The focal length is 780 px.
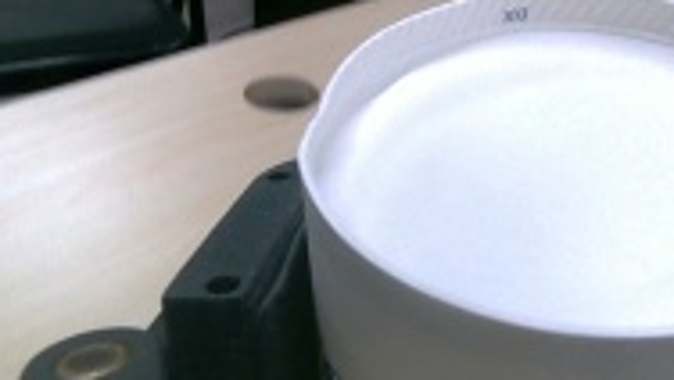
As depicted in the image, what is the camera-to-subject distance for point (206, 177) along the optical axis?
0.458 meters

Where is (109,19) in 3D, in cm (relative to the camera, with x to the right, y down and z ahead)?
(-31.2, -24.0, 115.9)

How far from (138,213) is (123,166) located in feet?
0.151

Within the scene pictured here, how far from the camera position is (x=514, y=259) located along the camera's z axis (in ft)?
0.225

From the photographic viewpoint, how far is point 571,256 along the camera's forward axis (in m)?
0.068

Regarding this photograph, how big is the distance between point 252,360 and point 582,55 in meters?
0.050

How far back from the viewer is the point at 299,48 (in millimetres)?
597

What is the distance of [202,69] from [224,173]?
12.6cm

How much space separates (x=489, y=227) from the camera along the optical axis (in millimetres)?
72

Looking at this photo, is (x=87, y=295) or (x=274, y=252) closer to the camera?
(x=274, y=252)

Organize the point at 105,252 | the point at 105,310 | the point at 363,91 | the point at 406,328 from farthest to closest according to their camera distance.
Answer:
the point at 105,252, the point at 105,310, the point at 363,91, the point at 406,328

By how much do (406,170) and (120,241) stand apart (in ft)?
1.149

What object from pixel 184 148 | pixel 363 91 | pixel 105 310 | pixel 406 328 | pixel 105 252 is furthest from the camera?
pixel 184 148

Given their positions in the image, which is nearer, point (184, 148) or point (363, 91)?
point (363, 91)

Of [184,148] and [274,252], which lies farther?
[184,148]

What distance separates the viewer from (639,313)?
0.205ft

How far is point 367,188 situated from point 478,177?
0.011 metres

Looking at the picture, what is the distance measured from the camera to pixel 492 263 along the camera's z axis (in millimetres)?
69

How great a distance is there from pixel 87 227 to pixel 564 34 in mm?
359

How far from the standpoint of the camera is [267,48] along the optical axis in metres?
0.593

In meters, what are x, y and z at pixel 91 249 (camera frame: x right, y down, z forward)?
(-0.115, 0.028, 0.404)

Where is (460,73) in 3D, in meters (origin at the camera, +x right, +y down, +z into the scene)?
(0.014, -0.014, 0.089)

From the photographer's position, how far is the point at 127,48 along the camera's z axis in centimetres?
112.9
